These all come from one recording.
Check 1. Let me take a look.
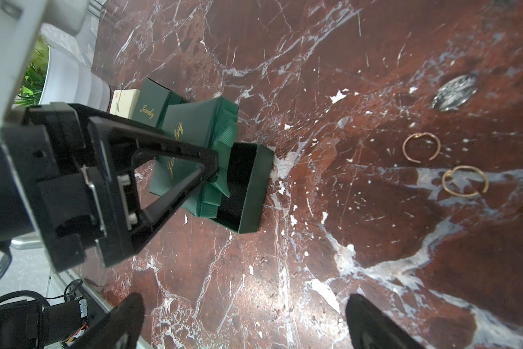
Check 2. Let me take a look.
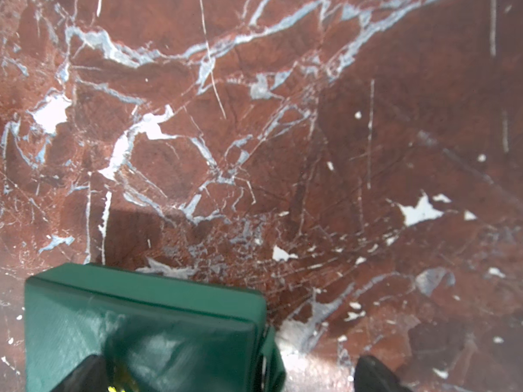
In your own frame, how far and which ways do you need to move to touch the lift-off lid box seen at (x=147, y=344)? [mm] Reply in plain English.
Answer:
26 mm to the left, 8 mm up and 1 mm forward to get there.
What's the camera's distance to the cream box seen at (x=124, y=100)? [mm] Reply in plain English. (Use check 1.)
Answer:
The cream box seen at (x=124, y=100) sits about 362 mm away.
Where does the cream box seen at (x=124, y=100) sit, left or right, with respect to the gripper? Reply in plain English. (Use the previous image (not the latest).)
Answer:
Left, judging by the image.
